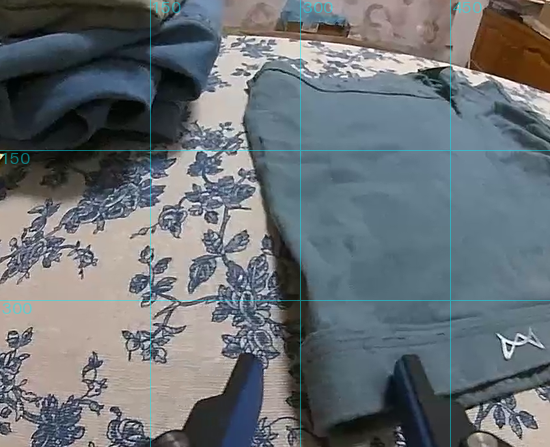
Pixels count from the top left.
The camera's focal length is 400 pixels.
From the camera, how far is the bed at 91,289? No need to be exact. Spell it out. Fifteen centimetres
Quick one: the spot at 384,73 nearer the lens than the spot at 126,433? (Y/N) N
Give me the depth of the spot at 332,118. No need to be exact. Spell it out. Twenty-six centimetres
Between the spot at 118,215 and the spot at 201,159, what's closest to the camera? The spot at 118,215
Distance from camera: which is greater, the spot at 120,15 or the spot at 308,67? The spot at 308,67
